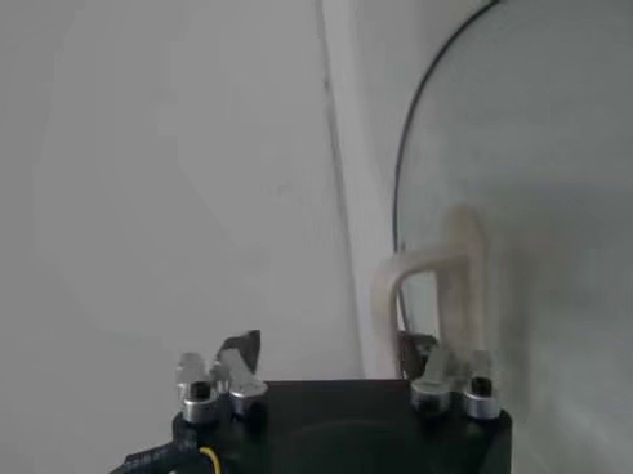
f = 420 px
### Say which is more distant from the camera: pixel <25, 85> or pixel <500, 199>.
Probably pixel <25, 85>.

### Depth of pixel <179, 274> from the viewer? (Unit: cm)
Maybe 46.1 centimetres.

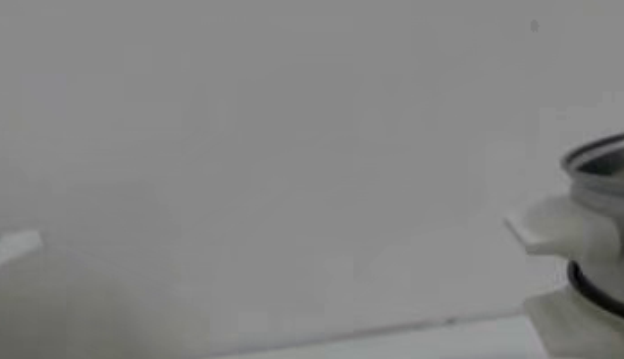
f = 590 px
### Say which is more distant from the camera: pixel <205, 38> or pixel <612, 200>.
Probably pixel <205, 38>.

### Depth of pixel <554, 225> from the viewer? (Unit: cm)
Maybe 32.0 centimetres.

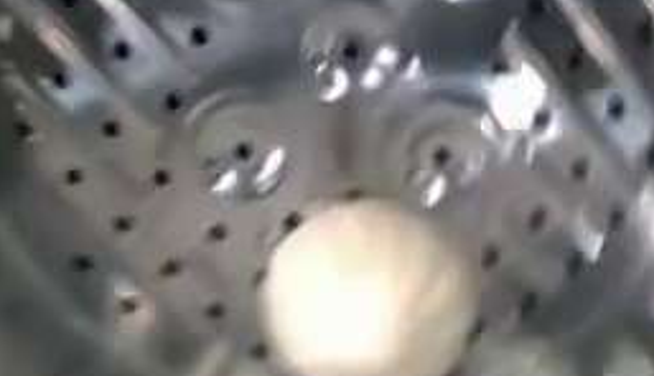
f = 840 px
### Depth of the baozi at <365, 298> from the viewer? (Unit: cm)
Maybe 29.3 centimetres.

